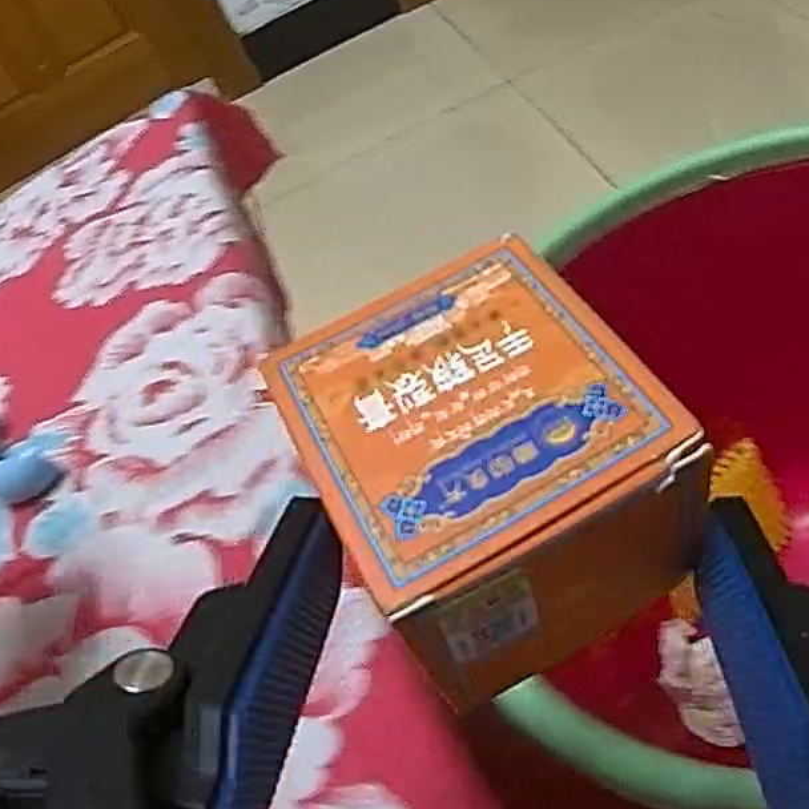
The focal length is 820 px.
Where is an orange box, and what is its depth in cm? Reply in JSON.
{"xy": [514, 486], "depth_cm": 9.4}
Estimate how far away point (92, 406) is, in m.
0.28
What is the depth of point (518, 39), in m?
1.51
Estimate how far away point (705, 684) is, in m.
0.38
